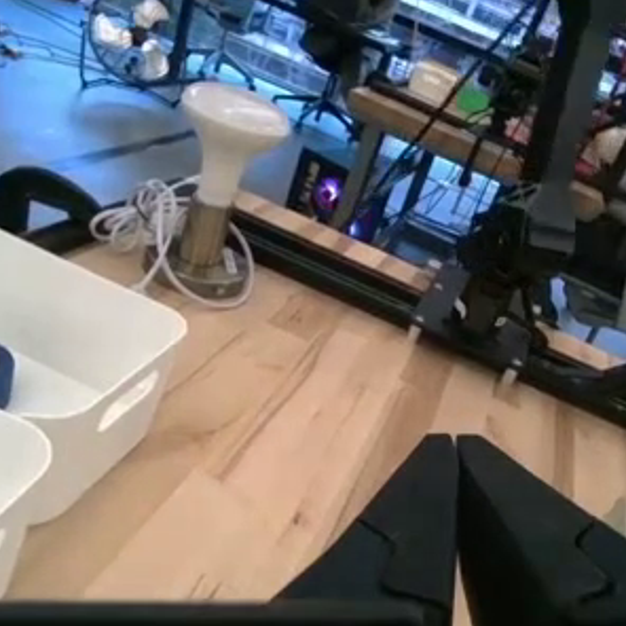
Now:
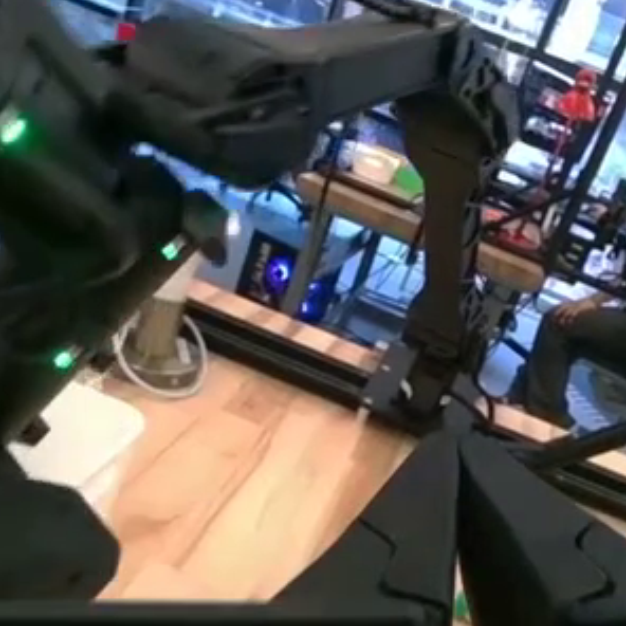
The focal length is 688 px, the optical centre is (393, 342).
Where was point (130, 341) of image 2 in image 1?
[174, 248]
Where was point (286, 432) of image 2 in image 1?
[334, 348]
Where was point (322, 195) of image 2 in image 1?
[374, 113]
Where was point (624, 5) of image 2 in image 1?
out of view
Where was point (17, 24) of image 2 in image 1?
moved
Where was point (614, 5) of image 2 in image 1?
out of view
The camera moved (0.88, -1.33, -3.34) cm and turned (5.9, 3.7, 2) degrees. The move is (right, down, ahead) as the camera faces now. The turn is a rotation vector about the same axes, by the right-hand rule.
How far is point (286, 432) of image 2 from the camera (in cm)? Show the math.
In image 1: (334, 348)
Lens distortion: small
Without the rotation = (334, 348) rotated by (-5.9, -3.7, -2) degrees = (290, 422)
Shift in y = 422 - 432 = -10 px
Pixels from centre = 422 - 342 = 80 px
Depth = (focal length × move down - pixels from centre × move ahead) / shift = (688 × (-1.33) - 80 × (-3.34)) / (-10) = (-915.04 - (-267.2)) / (-10) = -647.84 / (-10) = 64.8 cm
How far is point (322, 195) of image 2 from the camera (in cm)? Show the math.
In image 1: (374, 113)
Lens distortion: small
Without the rotation = (374, 113) rotated by (-5.9, -3.7, -2) degrees = (324, 190)
Shift in y = 190 - 195 = -5 px, too small to triangulate
Depth ≈ 195.6 cm
